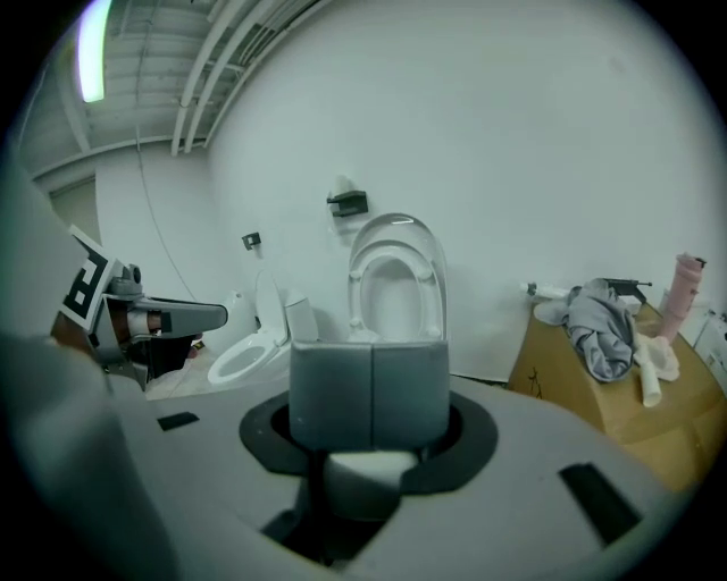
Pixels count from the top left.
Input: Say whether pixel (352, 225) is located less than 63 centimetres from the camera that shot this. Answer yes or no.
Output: no
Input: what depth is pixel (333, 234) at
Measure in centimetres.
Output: 96.2 centimetres
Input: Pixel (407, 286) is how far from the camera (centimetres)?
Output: 60.4 centimetres
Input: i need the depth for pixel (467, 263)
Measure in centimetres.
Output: 65.1 centimetres
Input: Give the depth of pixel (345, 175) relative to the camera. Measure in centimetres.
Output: 77.9 centimetres
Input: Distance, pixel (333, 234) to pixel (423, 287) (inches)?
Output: 25.8 inches
